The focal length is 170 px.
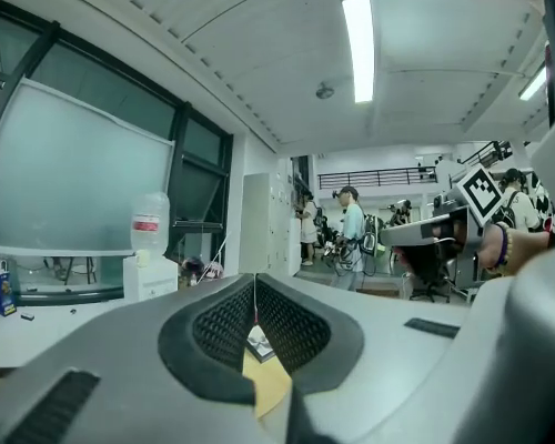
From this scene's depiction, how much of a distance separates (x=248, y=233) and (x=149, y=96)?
2063mm

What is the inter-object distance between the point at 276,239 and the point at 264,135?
184.3 cm

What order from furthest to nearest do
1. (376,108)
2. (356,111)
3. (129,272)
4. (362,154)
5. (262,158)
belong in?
(362,154) > (262,158) > (356,111) > (376,108) > (129,272)

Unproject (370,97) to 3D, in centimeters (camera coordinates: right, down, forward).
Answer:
(106.7, -129.4, 144.3)

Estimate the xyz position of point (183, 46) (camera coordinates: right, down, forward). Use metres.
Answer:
(-0.862, -1.723, 0.933)

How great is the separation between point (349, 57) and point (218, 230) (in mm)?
2642

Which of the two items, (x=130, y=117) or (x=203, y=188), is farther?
(x=203, y=188)

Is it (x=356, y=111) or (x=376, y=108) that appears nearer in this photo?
(x=376, y=108)

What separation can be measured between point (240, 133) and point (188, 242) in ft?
6.140

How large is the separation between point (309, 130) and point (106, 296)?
361.2cm

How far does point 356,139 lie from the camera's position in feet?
9.151

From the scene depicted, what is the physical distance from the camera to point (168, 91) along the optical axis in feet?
4.128

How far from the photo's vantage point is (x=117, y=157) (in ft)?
3.165

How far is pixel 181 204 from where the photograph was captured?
1859 mm

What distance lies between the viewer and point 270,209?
83.77 inches

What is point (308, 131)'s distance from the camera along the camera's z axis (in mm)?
2827

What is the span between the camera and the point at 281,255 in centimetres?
251.0

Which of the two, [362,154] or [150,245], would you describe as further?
[362,154]

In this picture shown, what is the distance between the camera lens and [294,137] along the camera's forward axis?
9.987 ft

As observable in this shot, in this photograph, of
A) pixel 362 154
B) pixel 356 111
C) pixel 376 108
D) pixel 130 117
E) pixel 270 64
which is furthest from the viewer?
pixel 362 154

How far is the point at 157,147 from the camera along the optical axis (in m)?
1.319

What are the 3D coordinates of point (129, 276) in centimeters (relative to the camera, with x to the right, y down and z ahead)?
(-92.8, 39.7, 82.5)

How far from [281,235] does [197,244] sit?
4.273 ft
